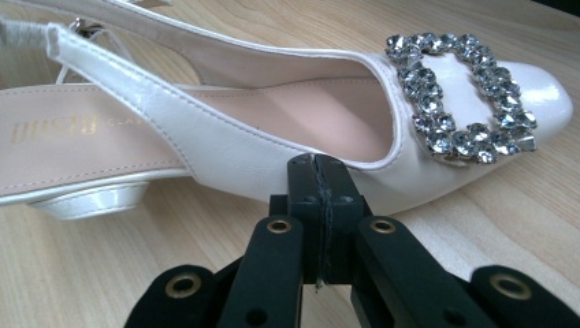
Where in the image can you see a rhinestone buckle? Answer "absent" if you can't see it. x=467, y=96
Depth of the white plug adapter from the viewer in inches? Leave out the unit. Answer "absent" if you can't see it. absent
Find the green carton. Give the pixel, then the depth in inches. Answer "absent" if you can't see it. absent
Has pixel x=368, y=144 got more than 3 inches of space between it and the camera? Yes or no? Yes
